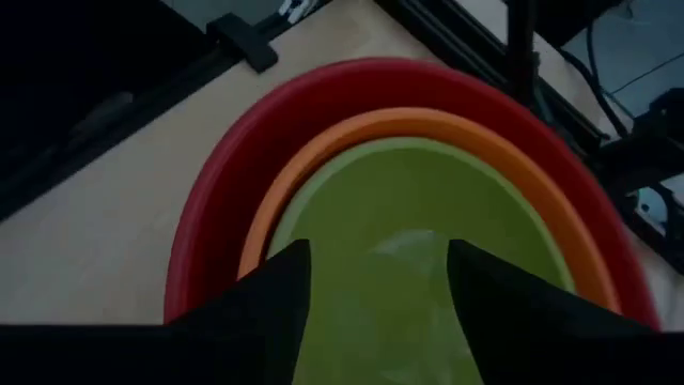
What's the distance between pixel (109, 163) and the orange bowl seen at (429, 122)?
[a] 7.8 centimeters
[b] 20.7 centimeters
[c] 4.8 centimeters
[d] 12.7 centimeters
b
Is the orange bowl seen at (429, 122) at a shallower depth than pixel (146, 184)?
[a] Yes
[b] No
a
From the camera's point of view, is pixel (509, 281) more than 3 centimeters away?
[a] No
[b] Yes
b
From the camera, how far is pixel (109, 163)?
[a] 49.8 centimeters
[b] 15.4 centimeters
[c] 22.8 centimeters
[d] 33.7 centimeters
c
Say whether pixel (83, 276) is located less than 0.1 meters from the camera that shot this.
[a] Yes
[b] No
b
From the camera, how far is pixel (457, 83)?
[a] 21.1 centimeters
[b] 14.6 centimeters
a
